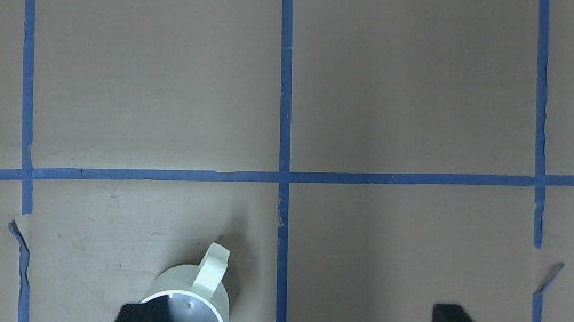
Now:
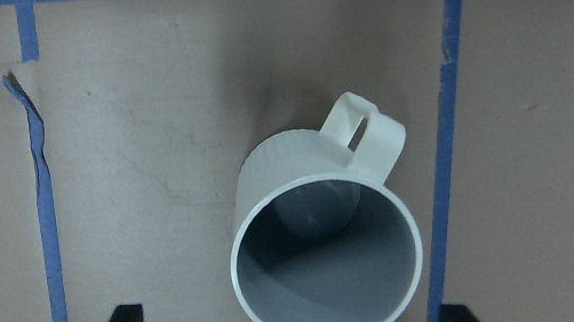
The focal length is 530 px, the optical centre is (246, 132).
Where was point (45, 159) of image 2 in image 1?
[27, 276]
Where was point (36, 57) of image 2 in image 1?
[30, 212]
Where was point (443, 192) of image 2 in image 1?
[284, 311]
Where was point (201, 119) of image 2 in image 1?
[128, 255]
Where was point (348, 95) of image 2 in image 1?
[213, 244]
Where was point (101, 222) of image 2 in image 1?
[57, 321]
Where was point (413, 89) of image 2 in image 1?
[261, 242]
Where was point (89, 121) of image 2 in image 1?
[57, 253]
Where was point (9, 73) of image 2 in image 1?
[13, 221]
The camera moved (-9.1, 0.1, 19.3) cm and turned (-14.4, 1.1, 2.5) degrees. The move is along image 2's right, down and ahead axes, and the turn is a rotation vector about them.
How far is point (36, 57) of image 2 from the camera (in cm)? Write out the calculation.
Same point in image 1: (30, 212)
Lens distortion: small
Without the rotation = (30, 212) rotated by (14.4, -1.1, -2.5) degrees = (21, 88)
Shift in y = 88 - 57 = 31 px
Pixels from centre = 88 - 132 = -44 px
Depth = (focal length * move down - pixels from centre * move ahead) / shift = (530 * 0.1 - (-44) * 19.3) / 31 = (53 - (-849.2)) / 31 = 902.2 / 31 = 29.1 cm
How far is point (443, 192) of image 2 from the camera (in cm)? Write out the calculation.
Same point in image 1: (284, 311)
Lens distortion: small
Without the rotation = (284, 311) rotated by (14.4, -1.1, -2.5) degrees = (277, 170)
Shift in x = 277 - 443 = -166 px
Pixels from centre = 277 - 246 = 31 px
Depth = (focal length * move right - pixels from centre * move ahead) / shift = (530 * (-9.1) - 31 * 19.3) / (-166) = (-4823 - 598.3) / (-166) = -5421.3 / (-166) = 32.7 cm
